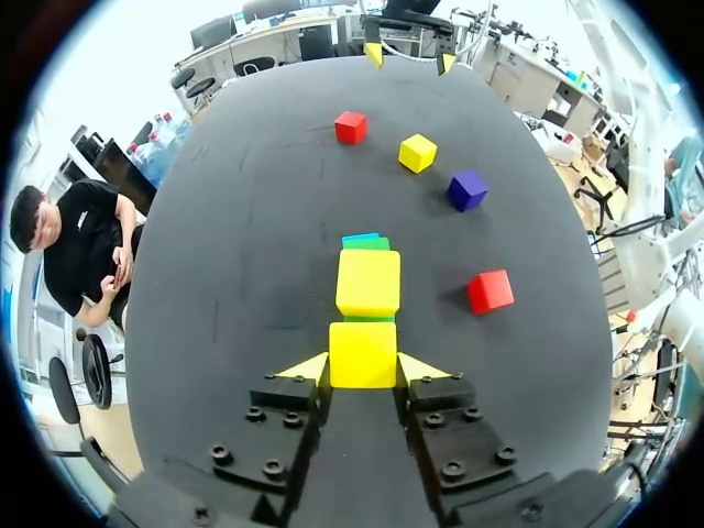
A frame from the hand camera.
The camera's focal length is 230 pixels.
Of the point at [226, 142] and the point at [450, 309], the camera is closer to the point at [450, 309].
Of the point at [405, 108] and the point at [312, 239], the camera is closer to the point at [312, 239].
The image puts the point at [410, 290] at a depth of 204 millimeters.
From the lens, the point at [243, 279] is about 210 millimeters away.
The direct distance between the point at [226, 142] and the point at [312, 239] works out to 262 millimeters.
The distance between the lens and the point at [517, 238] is 222 millimeters.
